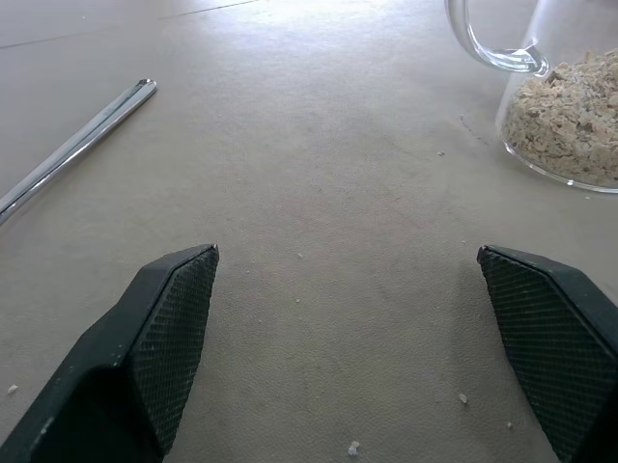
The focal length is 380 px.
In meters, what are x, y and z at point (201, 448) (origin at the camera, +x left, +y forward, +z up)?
(0.025, 0.081, -0.047)

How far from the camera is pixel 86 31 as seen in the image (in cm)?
22.6

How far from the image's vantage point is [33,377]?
0.092m

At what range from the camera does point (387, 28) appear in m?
0.232

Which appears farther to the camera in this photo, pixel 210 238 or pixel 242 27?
pixel 242 27

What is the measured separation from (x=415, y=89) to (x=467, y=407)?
0.143 meters

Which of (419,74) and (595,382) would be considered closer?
(595,382)

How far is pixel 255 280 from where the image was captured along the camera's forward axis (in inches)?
4.29

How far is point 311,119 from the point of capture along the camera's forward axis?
16.5 cm

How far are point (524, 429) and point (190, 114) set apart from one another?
0.161 metres

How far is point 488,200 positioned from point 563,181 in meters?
0.031

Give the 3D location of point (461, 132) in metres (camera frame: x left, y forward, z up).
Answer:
(-0.059, 0.157, 0.040)

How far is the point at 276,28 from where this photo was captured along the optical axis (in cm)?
23.3

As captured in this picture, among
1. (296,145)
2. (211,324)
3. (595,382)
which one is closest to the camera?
(595,382)

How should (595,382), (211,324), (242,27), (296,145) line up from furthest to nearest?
(242,27), (296,145), (211,324), (595,382)

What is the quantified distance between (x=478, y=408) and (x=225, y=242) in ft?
0.265

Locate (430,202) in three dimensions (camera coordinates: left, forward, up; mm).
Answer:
(-38, 129, 9)

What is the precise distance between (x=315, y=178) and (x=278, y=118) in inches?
1.73

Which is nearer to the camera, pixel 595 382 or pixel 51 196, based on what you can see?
pixel 595 382

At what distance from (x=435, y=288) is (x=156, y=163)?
109 mm

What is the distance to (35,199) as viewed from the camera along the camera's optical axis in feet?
0.424

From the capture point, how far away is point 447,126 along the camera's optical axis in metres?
0.160

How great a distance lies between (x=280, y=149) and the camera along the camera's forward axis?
0.492 feet
